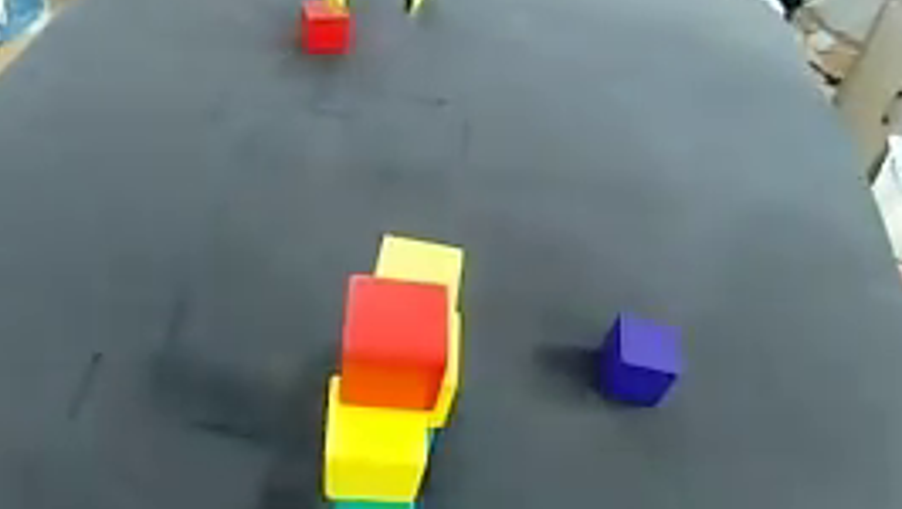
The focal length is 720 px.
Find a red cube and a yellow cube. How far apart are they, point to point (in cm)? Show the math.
Red cube: pixel (395, 334), depth ≈ 20.8 cm
Yellow cube: pixel (374, 442), depth ≈ 21.6 cm
Offset in the image plane ≈ 3.4 cm
Depth offset = 21.6 − 20.8 = 0.8 cm
Total distance = √(offset in the image plane² + depth offset²) = √(3.4² + 0.8²) = 3.5 cm
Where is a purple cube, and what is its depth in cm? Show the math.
Position in the image: (635, 368)
Edges: (628, 403), (650, 321)
Apparent size = √((650 − 628)² + (403 − 321)²) = 85 px
Physical size ≈ 4.2 cm
Depth = focal length × physical size / apparent size = 720 × 4.2 / 85 = 35.6 cm
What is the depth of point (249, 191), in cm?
40.3
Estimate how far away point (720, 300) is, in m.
0.40
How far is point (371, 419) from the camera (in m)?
0.22
